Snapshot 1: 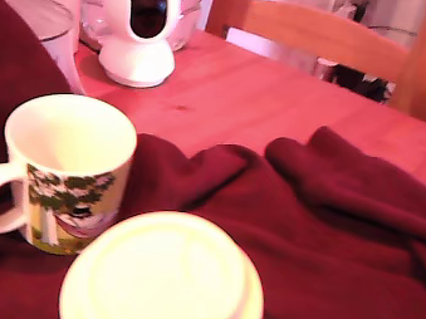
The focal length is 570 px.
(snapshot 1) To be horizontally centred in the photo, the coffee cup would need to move right.
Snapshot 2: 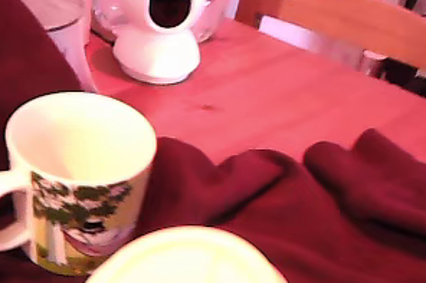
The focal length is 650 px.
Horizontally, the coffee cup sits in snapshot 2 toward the left.
